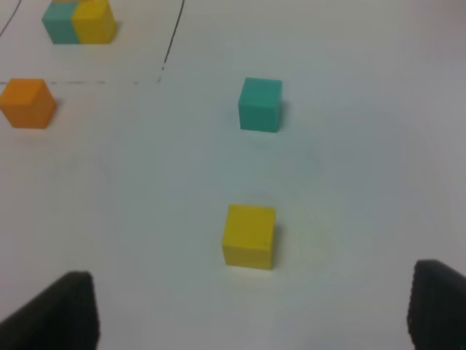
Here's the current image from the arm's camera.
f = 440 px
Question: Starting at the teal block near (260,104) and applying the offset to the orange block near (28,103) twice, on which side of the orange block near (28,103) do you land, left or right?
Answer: Left

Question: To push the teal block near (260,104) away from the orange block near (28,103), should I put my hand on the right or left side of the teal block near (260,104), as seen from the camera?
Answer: Left

